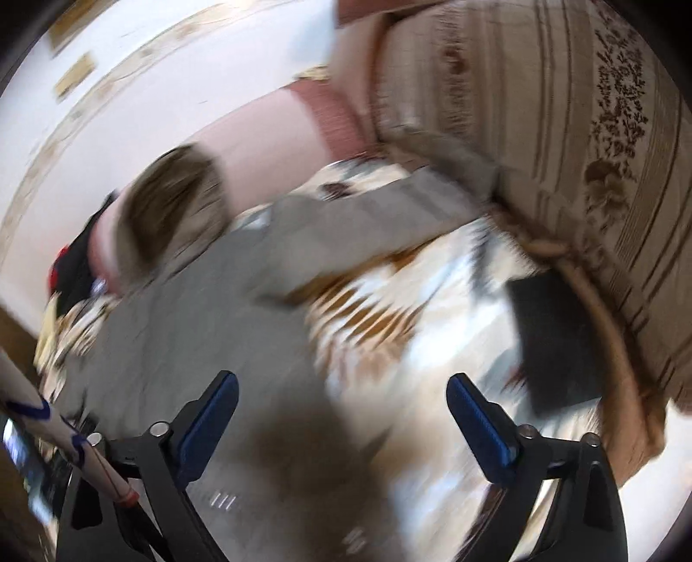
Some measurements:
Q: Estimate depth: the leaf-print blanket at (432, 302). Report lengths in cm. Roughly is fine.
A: 28 cm.
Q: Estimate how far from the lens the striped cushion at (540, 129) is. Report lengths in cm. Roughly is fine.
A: 19 cm.
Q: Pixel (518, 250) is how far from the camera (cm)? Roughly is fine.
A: 28 cm.
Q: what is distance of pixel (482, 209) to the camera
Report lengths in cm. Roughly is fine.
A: 33 cm.
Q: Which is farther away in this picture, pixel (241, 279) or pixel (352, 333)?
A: Pixel (241, 279).
